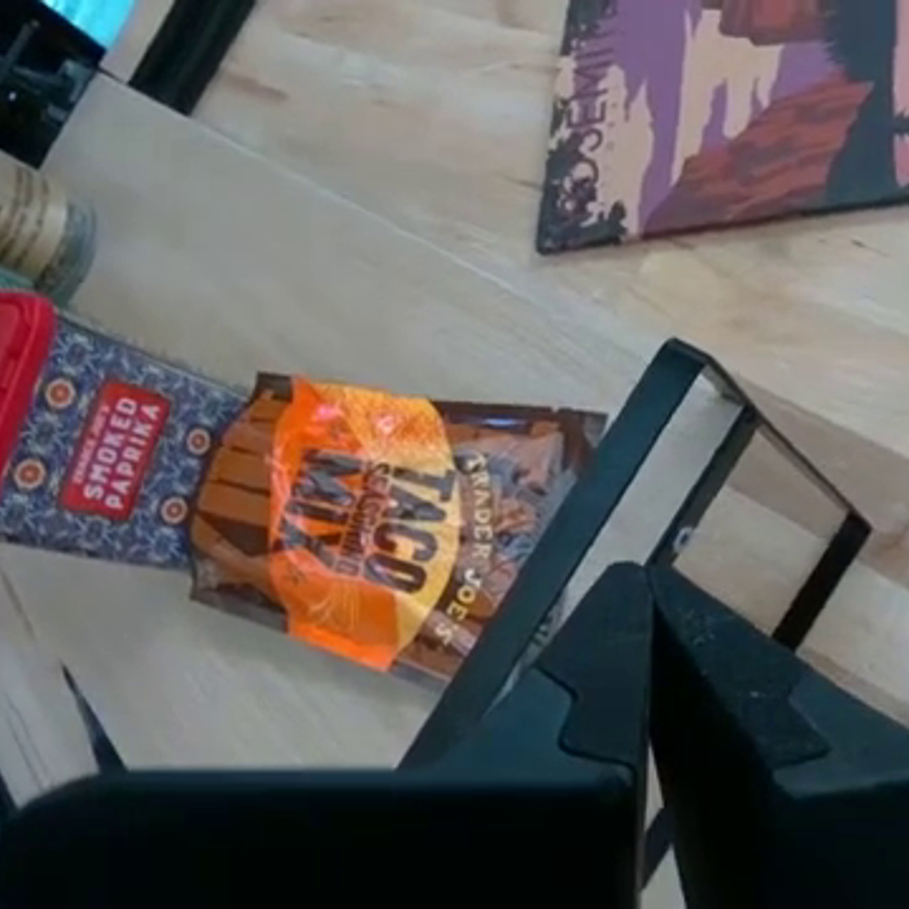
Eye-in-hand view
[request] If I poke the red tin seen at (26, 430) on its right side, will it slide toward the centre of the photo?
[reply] No
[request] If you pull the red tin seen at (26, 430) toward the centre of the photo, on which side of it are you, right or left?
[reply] Right
